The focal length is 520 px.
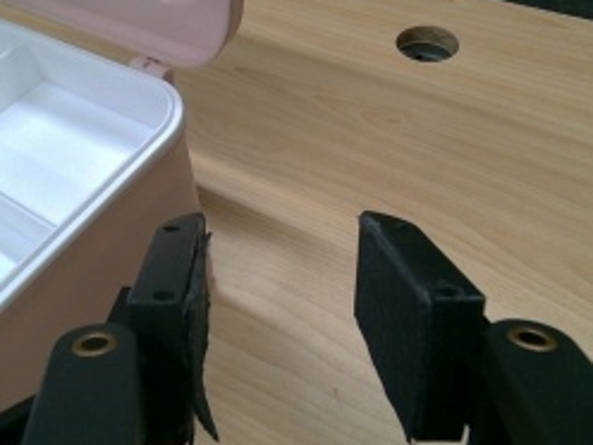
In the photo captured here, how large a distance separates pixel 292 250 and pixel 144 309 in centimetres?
24.8

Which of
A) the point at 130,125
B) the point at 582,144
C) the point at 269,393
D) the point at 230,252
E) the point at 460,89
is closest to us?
the point at 130,125

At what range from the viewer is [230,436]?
10.00 inches

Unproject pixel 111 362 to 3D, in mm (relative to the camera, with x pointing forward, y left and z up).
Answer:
(63, 23, -18)

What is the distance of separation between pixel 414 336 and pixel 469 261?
249 mm

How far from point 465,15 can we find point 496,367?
1.480ft

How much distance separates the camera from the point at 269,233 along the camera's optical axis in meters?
0.326

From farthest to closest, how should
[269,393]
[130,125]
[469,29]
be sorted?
[469,29] > [269,393] > [130,125]

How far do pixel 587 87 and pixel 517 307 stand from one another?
0.199 metres

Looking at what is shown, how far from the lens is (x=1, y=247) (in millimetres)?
191

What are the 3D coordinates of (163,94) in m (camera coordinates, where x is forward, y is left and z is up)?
(0.209, 0.055, 0.053)

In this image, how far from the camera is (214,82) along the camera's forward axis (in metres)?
0.412

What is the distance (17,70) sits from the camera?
9.49 inches

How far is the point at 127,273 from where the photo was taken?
21.3 centimetres

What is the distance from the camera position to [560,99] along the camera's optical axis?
393mm

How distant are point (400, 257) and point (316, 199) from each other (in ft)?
0.838

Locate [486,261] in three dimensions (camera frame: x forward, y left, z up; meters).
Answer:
(0.313, -0.109, -0.023)

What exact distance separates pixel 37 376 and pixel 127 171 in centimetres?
8.5

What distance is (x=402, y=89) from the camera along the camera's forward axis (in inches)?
15.89

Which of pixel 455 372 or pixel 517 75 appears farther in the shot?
pixel 517 75

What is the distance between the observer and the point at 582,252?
0.316 metres

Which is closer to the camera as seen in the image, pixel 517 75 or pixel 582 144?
pixel 582 144

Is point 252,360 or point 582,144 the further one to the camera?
point 582,144
